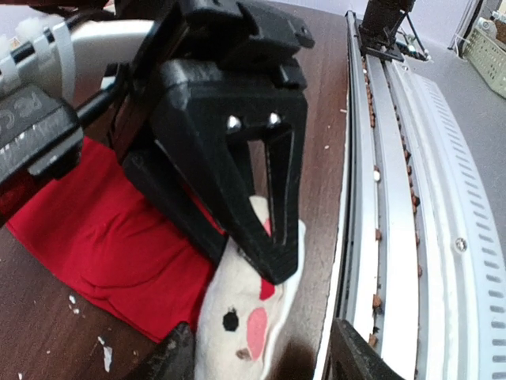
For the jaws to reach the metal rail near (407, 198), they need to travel 102 millimetres right, 15 millimetres up and 92 millimetres forward.
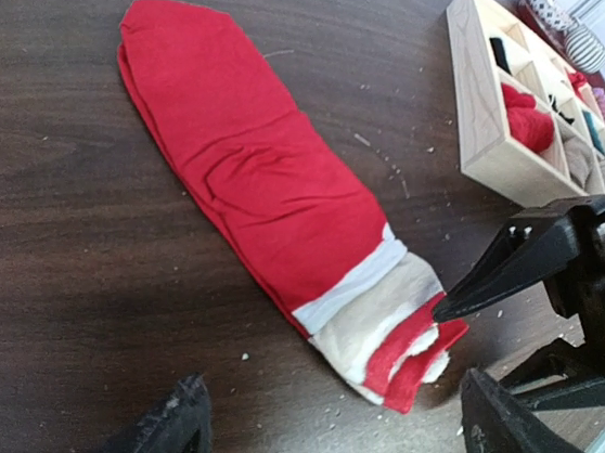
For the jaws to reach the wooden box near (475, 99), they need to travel 117 millimetres right, 49 millimetres up and 238 millimetres forward.
